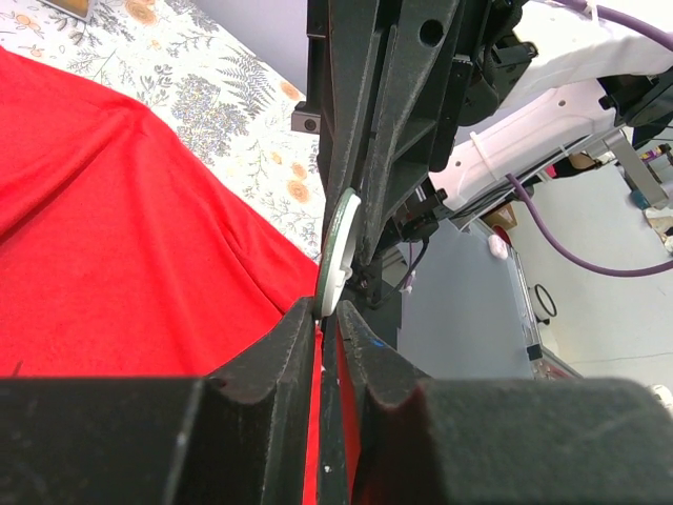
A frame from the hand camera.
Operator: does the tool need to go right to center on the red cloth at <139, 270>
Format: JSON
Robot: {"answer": false}
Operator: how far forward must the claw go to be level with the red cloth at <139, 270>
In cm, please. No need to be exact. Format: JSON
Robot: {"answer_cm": 14}
